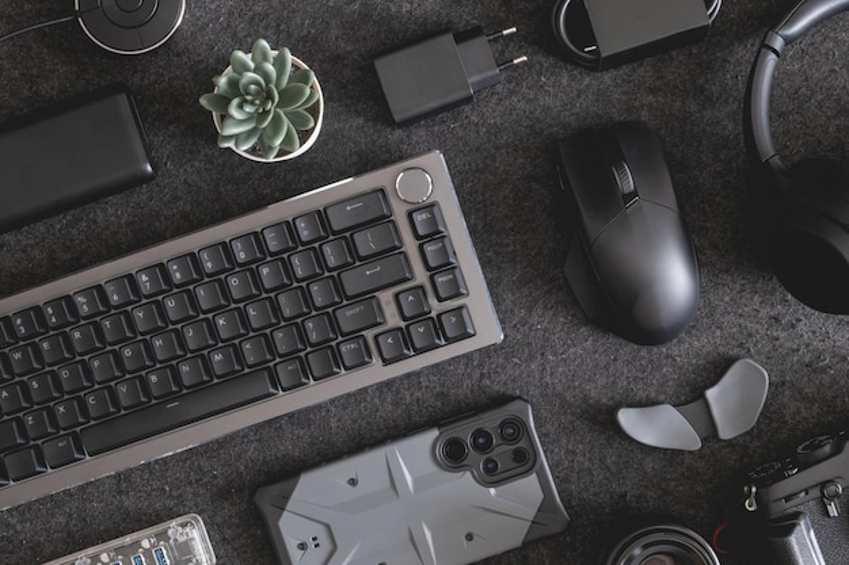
In the real world, how long is the black keycap at <178, 412>? Round it. Reply in plain English.
Answer: About 12 cm, I think.
In the real world, how long is the black usb wall charger at <438, 72>? Round it. Reply in plain English.
Answer: About 9 cm, I think.
In the real world, how long is the black wireless mouse at <627, 233>? Round it. Reply in plain English.
Answer: About 13 cm, I think.
